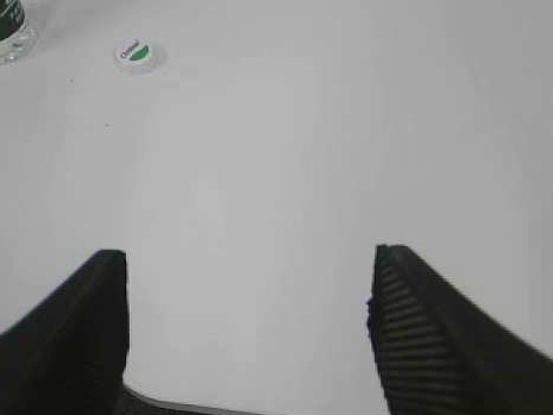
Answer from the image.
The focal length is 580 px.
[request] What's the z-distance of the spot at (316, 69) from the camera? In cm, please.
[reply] Estimated at 48.8 centimeters.
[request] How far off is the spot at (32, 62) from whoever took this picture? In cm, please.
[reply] The spot at (32, 62) sits about 47.2 centimeters away.
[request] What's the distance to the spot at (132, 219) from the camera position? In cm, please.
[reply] About 40.0 centimeters from the camera.
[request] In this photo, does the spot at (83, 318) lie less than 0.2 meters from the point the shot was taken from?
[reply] yes
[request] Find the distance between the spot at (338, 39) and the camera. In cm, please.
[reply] About 50.8 centimeters.
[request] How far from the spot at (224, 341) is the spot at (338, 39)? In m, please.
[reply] roughly 0.286 meters
